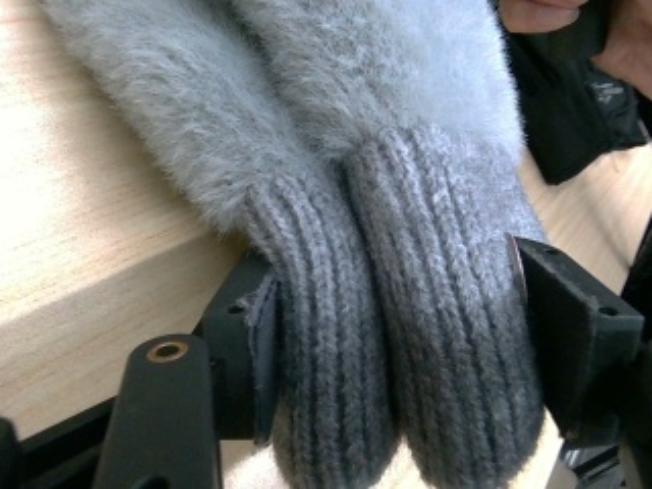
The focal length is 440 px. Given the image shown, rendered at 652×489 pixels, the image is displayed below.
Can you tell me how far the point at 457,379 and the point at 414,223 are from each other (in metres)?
0.028

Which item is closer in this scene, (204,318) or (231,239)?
(204,318)

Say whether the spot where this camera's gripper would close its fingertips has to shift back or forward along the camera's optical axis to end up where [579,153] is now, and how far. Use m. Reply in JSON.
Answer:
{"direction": "forward", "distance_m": 0.119}

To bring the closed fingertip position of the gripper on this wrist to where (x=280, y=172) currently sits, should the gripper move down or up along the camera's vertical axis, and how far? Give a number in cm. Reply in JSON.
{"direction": "up", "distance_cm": 2.1}

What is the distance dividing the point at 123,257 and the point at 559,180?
0.713ft

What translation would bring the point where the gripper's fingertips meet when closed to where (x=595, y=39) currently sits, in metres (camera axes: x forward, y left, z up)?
(0.065, -0.095, 0.094)

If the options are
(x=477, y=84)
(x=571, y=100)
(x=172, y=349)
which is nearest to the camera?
(x=172, y=349)

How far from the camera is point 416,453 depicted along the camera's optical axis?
3.16 inches

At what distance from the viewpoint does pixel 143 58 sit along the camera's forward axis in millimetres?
86

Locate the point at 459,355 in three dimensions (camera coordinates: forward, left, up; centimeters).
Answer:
(7.4, -2.3, -1.9)

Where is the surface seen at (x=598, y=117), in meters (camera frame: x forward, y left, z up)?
(0.263, -0.170, 0.080)

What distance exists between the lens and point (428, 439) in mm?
78

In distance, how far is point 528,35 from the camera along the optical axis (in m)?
0.246

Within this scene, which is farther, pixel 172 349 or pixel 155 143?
pixel 155 143

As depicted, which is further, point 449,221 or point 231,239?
point 231,239

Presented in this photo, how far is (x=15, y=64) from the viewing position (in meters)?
0.102

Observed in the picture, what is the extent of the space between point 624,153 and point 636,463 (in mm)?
345

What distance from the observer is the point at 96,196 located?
0.104m

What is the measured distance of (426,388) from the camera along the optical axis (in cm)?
7.7

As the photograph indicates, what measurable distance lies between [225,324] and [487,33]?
78mm

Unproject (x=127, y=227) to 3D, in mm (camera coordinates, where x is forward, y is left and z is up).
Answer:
(106, 46, 4)

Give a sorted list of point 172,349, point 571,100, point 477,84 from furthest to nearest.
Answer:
point 571,100 → point 477,84 → point 172,349

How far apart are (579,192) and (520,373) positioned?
22.8cm

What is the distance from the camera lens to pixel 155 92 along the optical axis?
0.086 metres

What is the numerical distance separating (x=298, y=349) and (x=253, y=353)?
0.038 feet

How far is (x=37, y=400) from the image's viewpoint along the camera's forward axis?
8.9 cm

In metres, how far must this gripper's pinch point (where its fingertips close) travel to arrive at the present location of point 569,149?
0.171
